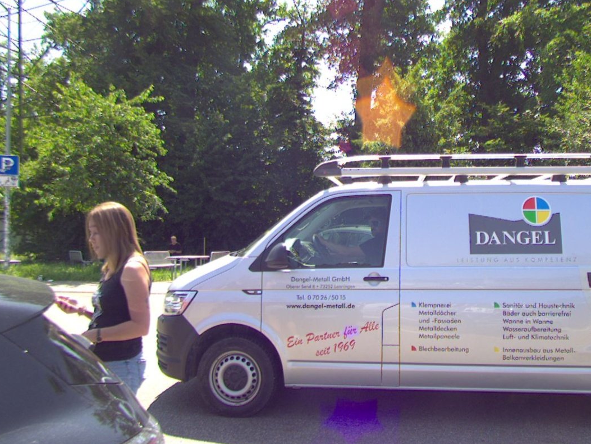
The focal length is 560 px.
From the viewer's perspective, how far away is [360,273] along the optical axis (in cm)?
446

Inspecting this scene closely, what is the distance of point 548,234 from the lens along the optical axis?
4.25 meters

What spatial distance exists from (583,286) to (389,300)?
1489 mm

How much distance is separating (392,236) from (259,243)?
113 centimetres

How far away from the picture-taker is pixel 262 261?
15.1 feet

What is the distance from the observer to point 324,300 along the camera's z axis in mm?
4477

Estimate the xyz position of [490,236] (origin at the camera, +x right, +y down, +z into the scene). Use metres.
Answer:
(1.55, 0.11, 4.32)

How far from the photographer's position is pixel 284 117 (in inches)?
1029

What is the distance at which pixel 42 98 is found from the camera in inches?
1150

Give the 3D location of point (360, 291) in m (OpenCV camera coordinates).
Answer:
(0.53, 0.54, 4.44)

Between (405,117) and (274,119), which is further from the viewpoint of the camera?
(274,119)

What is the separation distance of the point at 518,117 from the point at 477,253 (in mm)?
23269

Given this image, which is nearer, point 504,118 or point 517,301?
point 517,301

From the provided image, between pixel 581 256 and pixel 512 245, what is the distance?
1.75 ft

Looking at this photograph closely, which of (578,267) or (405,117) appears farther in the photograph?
(405,117)

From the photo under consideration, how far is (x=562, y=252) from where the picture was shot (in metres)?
4.20

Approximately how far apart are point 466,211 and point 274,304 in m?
1.73

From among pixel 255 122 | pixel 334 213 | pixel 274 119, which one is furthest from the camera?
pixel 255 122

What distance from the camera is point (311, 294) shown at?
4.51 m

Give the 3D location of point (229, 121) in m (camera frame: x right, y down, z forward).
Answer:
(-3.56, -5.27, 31.12)

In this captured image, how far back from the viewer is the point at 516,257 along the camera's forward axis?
14.0 ft

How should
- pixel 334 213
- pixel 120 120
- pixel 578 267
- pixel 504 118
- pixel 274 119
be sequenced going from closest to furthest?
pixel 578 267, pixel 334 213, pixel 120 120, pixel 504 118, pixel 274 119

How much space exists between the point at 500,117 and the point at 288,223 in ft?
73.4
